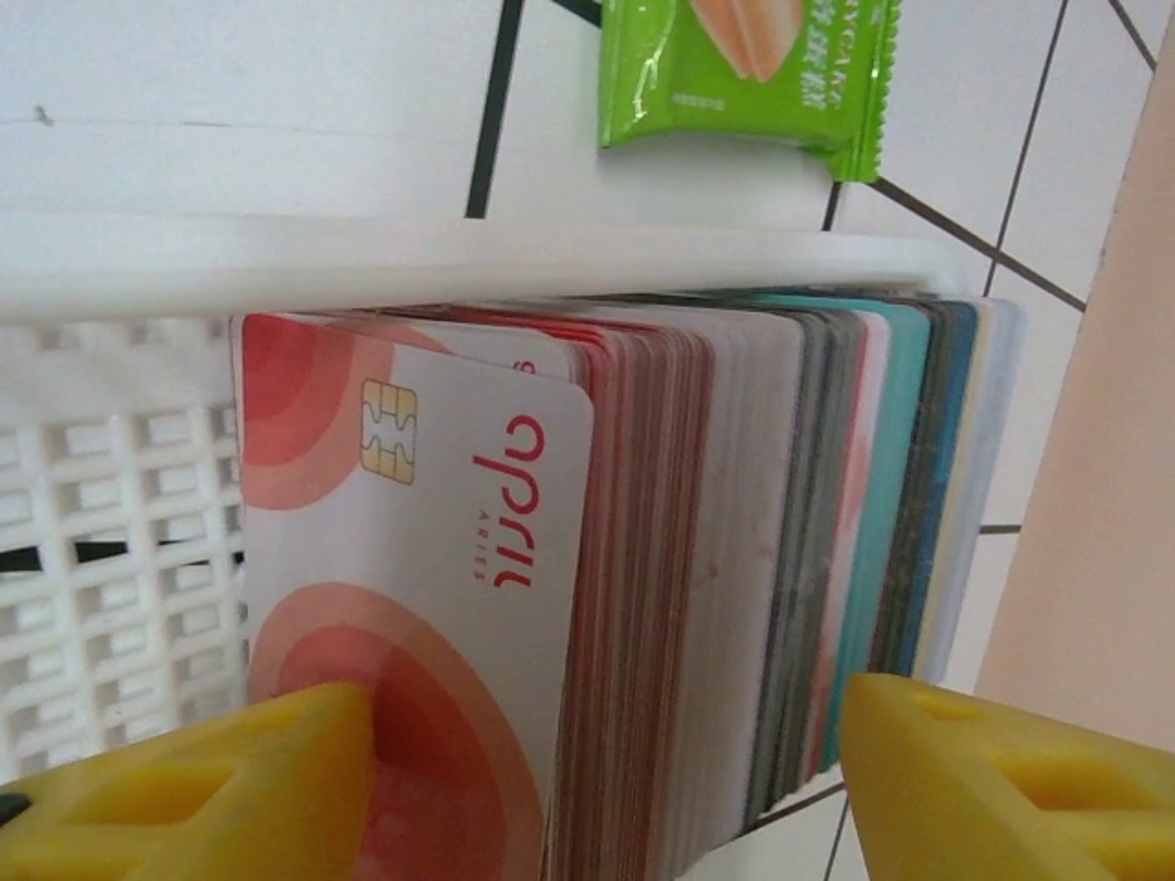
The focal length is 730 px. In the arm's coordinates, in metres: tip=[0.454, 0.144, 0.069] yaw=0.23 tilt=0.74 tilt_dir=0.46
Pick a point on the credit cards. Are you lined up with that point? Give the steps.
Credit cards: pixel (606, 551)
Going straight down, the gripper lands at: (602, 715)
Gap right in the image ≈ -0.003 m
Gap up in the image ≈ 0.026 m
Image right, in the arm's axes = (cos(yaw), sin(yaw)) = (cos(0.23), sin(0.23)) = (0.974, 0.228)
Image up, in the arm's axes = (-sin(yaw), cos(yaw)) = (-0.228, 0.974)
Move = gap right · image right + gap up · image up = -0.003 · (0.974, 0.228) + 0.026 · (-0.228, 0.974) = (-0.009, 0.025) m
Target = tip + move = (0.454, 0.144) + (-0.009, 0.025) = (0.445, 0.169) m
Distance to move = √((-0.009)² + 0.025²) = 0.027 m
Lined up (within 0.02 m)? 0.027 ≥ 0.02, so no
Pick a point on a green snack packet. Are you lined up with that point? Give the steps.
Green snack packet: pixel (744, 65)
Going straight down, the gripper lands at: (602, 715)
Gap right in the image ≈ 0.068 m
Gap up in the image ≈ 0.088 m
Image right, in the arm's axes = (cos(yaw), sin(yaw)) = (cos(0.23), sin(0.23)) = (0.974, 0.228)
Image up, in the arm's axes = (-sin(yaw), cos(yaw)) = (-0.228, 0.974)
Move = gap right · image right + gap up · image up = 0.068 · (0.974, 0.228) + 0.088 · (-0.228, 0.974) = (0.046, 0.101) m
Target = tip + move = (0.454, 0.144) + (0.046, 0.101) = (0.500, 0.245) m
Distance to move = √(0.046² + 0.101²) = 0.111 m
Lined up (within 0.02 m)? 0.111 ≥ 0.02, so no
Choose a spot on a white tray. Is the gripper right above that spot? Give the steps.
White tray: pixel (109, 512)
Going straight down, the gripper lands at: (602, 715)
Gap right in the image ≈ -0.043 m
Gap up in the image ≈ 0.027 m
Image right, in the arm's axes = (cos(yaw), sin(yaw)) = (cos(0.23), sin(0.23)) = (0.974, 0.228)
Image up, in the arm's axes = (-sin(yaw), cos(yaw)) = (-0.228, 0.974)
Move = gap right · image right + gap up · image up = -0.043 · (0.974, 0.228) + 0.027 · (-0.228, 0.974) = (-0.048, 0.016) m
Target = tip + move = (0.454, 0.144) + (-0.048, 0.016) = (0.406, 0.160) m
Distance to move = √((-0.048)² + 0.016²) = 0.051 m
Lined up (within 0.02 m)? 0.051 ≥ 0.02, so no
